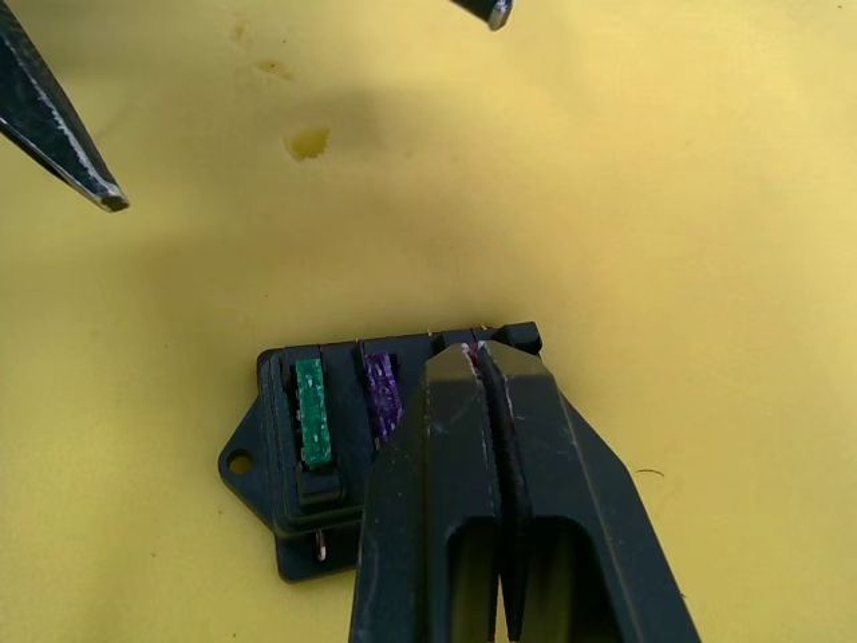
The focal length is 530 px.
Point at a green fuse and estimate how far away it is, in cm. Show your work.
Location: (311, 378)
Edge pixels: (309, 359), (318, 466)
Span in the image = sqrt((318 - 309)**2 + (466 - 359)**2) = 107 px
True span ~ 2.2 cm
Distance = focal length * true span / span in the image = 530 * 2.2 / 107 = 10.9 cm
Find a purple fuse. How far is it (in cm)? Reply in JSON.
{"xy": [384, 401], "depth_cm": 11.3}
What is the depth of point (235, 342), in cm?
11.9
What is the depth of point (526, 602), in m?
0.063
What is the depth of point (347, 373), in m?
0.117
